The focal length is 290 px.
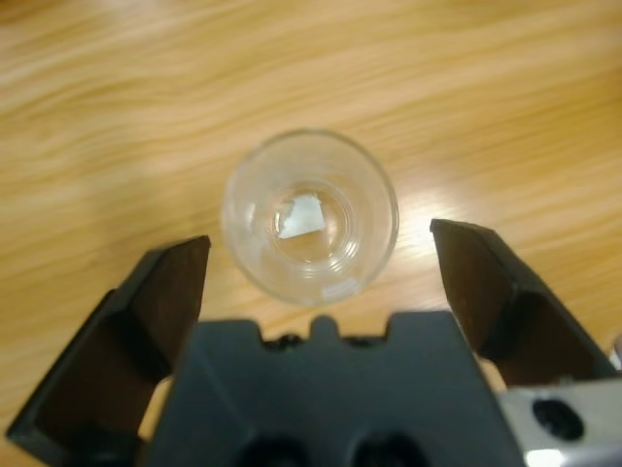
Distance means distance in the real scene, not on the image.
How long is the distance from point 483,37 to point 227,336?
25.7 cm

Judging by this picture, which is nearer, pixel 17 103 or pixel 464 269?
pixel 464 269

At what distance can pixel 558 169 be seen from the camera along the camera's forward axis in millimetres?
209

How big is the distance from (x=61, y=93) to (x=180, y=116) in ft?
0.263

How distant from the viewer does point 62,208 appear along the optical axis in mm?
193

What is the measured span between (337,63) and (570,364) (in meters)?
0.207

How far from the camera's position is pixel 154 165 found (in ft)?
0.638

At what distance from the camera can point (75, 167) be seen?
0.192 meters

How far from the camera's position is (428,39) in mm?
197

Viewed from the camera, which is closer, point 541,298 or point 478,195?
point 541,298

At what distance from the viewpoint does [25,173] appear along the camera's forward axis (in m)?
0.190

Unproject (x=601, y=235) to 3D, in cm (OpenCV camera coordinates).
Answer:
(21.5, -1.2, 21.5)

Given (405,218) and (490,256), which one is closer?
(490,256)

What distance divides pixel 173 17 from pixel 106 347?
0.218 m

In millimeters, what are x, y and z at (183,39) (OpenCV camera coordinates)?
(-89, -141, 189)

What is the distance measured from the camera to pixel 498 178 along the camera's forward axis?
20.7 centimetres

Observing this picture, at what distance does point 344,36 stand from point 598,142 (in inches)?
7.95

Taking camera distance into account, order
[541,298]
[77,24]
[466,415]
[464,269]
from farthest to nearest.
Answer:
[77,24], [464,269], [541,298], [466,415]

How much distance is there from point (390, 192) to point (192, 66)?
0.512ft

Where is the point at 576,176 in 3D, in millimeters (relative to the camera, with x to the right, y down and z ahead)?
(192, -56, 210)

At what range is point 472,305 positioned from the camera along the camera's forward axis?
0.090 metres

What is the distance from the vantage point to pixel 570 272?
0.707 ft

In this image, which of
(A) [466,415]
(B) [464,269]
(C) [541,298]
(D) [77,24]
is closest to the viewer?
(A) [466,415]
